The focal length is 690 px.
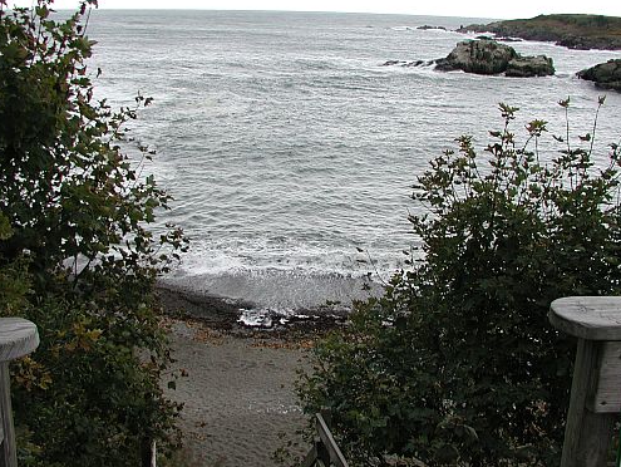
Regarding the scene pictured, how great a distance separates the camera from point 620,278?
5.60m

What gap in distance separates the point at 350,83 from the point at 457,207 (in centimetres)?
6854

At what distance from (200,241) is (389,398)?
60.0ft

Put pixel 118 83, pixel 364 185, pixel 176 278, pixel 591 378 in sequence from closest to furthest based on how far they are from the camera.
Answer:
pixel 591 378
pixel 176 278
pixel 364 185
pixel 118 83

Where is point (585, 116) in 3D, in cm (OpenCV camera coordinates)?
(2130, -910, 5395)

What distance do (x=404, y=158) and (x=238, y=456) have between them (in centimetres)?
2763

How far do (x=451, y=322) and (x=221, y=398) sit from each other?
8033 millimetres

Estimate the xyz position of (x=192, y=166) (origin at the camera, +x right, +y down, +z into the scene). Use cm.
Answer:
(-584, -333, 3421)

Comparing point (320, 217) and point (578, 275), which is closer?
point (578, 275)

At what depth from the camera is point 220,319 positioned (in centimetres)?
1758

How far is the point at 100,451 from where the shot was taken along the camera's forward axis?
529 centimetres

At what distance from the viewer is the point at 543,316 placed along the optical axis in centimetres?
565

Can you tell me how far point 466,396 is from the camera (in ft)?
18.1

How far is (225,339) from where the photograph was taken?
16.3 m

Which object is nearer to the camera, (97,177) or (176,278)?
(97,177)

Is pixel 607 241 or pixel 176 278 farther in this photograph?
pixel 176 278

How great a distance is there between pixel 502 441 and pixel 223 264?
1643cm

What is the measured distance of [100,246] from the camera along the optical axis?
5.70 m

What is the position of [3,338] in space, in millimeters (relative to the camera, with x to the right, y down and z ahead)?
(-816, 278, 1830)

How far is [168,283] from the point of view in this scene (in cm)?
1958

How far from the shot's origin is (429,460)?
5.34m

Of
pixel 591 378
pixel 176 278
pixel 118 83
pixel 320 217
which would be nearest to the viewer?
pixel 591 378

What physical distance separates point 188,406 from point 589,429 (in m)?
11.3
